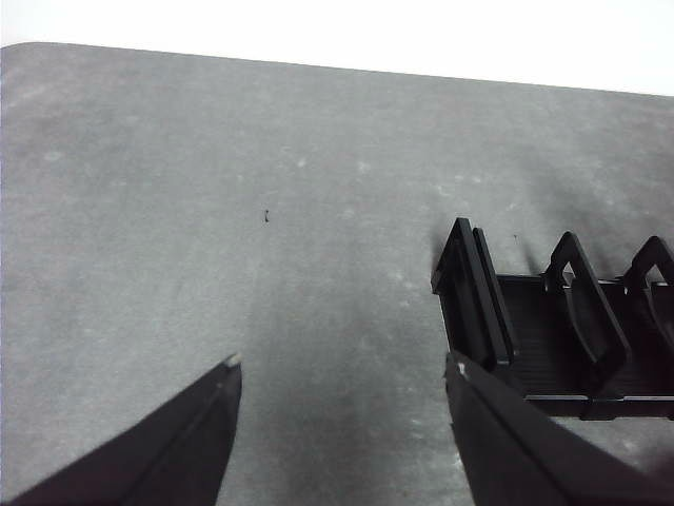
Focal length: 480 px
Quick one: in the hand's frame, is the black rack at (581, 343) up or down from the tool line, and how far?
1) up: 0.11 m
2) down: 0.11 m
2
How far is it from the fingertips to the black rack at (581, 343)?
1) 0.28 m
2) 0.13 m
1
